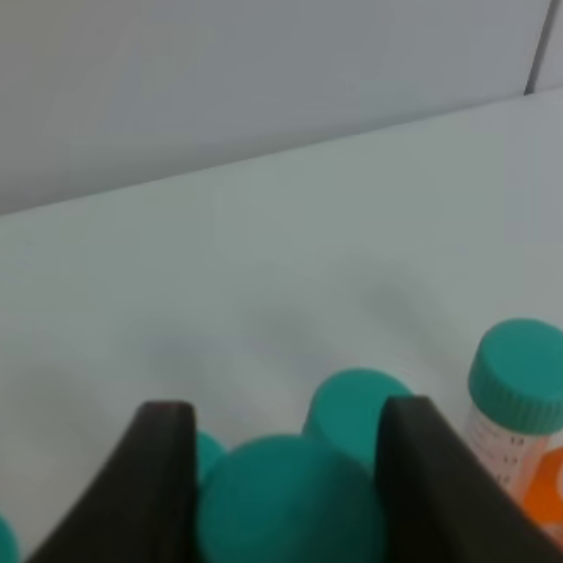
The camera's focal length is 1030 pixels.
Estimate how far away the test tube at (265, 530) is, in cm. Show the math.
Physical span ≈ 1.9 cm
Opposite edges: (197, 530), (383, 530)
Apparent span = 383 − 197 = 186 px
Depth = focal length × physical span ÷ apparent span = 1030 × 1.9 ÷ 186 = 10.5 cm
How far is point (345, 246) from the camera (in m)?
0.38
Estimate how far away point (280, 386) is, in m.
0.33
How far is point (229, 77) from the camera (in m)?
0.39
